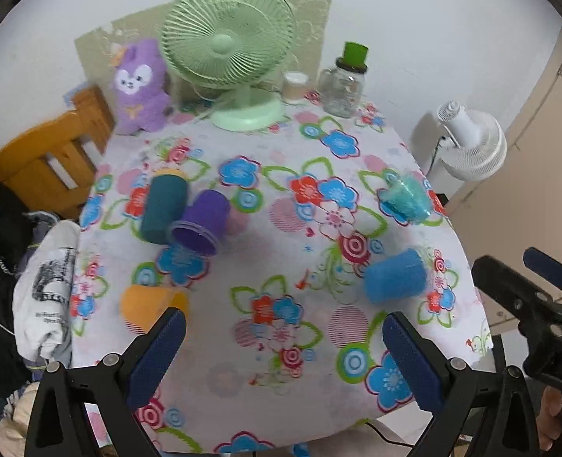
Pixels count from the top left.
1. What is the depth value of the spot at 452,141? Give it in meters. Reply in plain English.
0.620 m, roughly.
2. Where along the depth axis is the spot at 317,53, counting from the camera? Give it in meters. Reply in plain English.
0.490 m from the camera.
3. Tell me if the spot at 474,206 is nearer to the camera than 0.56 m. True or false?
false
4. depth of the spot at 232,400
Give it in meters. Reply in plain English.
0.239 m.
5. I'm checking: the spot at 254,317 further than 0.2 m from the camera? True or false?
true
